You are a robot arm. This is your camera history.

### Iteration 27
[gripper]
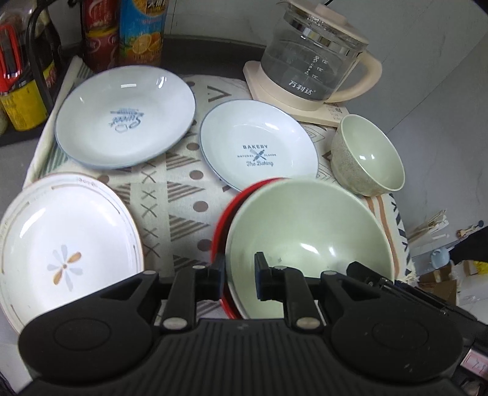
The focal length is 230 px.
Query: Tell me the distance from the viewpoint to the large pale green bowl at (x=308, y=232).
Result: ~8.3 in.

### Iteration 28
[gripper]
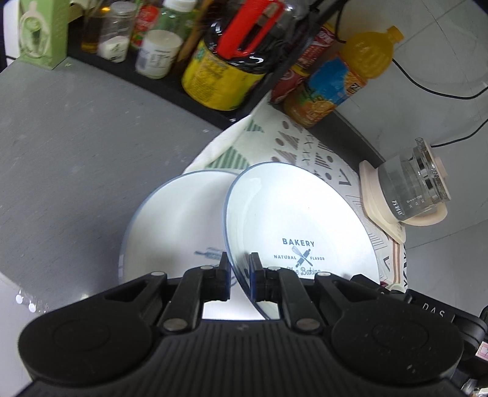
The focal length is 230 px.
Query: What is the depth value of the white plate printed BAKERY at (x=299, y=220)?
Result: ~8.2 in.
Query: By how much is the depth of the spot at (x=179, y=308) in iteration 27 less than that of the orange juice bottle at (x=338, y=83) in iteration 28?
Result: 9.6 in.
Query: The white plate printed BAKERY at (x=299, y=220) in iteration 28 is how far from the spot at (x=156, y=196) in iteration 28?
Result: ~5.2 in.
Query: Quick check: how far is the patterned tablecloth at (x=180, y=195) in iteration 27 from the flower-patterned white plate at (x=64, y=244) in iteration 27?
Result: ~5.9 in.
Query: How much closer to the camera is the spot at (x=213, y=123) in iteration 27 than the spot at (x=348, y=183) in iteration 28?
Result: 5.6 in.
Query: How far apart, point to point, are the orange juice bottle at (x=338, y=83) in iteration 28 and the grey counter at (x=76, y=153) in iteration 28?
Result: ~15.3 in.
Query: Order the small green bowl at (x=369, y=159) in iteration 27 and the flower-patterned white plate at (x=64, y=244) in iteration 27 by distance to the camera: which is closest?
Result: The flower-patterned white plate.
